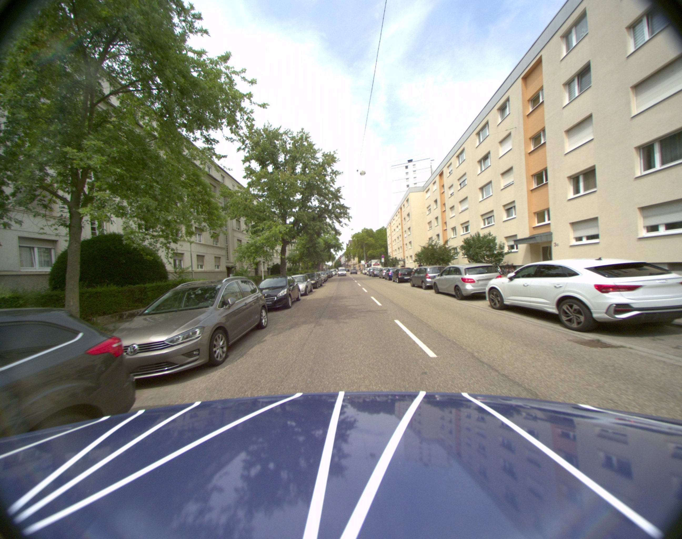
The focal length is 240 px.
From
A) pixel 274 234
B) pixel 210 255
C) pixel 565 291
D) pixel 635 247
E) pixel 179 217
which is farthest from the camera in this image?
pixel 210 255

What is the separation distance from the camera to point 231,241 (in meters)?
34.0

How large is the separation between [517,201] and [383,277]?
17133 mm

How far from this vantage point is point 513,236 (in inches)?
788

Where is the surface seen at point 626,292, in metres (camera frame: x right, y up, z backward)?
(5.32, -0.37, -4.49)

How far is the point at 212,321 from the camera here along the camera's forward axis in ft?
14.6

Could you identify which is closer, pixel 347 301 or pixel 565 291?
pixel 565 291

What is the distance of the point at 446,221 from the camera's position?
117ft

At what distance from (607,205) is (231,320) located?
58.9 ft

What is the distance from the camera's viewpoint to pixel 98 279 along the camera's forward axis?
32.7 ft

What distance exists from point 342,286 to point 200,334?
17951 mm

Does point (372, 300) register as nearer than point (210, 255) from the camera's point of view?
Yes

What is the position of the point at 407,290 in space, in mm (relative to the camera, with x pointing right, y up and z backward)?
(4528, -1266, -16637)

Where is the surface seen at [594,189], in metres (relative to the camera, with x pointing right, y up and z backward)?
(13.89, 4.53, -13.18)

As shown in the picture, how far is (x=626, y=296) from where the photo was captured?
452cm

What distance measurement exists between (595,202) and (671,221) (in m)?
3.36

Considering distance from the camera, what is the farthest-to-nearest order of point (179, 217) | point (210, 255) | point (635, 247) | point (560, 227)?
point (210, 255) > point (560, 227) > point (635, 247) > point (179, 217)

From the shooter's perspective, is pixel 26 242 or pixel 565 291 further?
pixel 26 242

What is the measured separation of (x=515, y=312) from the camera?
7916mm

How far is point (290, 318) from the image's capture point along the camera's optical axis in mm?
8794

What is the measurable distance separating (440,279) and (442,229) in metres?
26.4

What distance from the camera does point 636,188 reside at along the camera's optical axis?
35.9 ft

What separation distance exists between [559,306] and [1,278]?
69.4 feet
